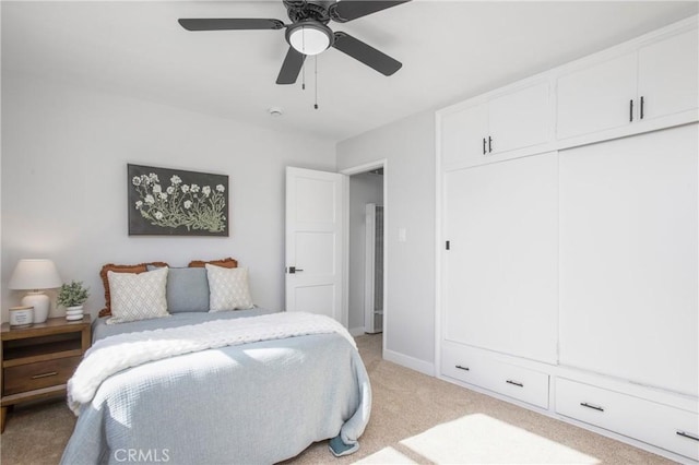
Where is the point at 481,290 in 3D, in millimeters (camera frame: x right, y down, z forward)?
(1082, 480, 3021)

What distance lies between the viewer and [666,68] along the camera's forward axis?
211 centimetres

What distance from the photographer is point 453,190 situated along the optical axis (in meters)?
3.23

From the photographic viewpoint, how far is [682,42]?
205cm

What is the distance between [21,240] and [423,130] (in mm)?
3418

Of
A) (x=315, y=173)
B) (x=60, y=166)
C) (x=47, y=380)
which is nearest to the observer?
(x=47, y=380)

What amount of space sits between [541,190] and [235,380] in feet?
7.76

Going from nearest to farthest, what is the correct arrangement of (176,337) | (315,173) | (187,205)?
(176,337)
(187,205)
(315,173)

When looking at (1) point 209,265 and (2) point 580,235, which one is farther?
(1) point 209,265

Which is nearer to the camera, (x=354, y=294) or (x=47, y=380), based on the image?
(x=47, y=380)

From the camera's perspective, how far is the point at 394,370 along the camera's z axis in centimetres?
347

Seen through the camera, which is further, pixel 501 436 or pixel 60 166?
pixel 60 166

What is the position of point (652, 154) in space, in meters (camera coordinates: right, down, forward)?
(1.80, -0.46, 2.18)

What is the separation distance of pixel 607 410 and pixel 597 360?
0.97 ft

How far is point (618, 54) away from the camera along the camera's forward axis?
7.50ft

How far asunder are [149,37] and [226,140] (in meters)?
1.53

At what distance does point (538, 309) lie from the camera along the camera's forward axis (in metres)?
2.66

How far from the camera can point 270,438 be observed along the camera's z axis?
1905 millimetres

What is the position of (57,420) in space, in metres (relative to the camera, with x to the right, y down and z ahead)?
(-1.94, 1.25, 2.44)

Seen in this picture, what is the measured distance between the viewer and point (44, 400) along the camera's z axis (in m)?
2.74

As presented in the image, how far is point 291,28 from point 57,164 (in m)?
2.35

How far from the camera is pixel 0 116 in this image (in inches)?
107

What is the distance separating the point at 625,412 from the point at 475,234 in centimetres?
149
